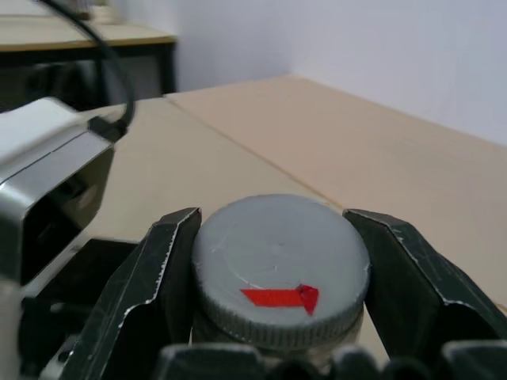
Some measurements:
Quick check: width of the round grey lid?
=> Best guess: 4.3 cm.
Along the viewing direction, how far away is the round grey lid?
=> The camera is 7.6 cm from the round grey lid.
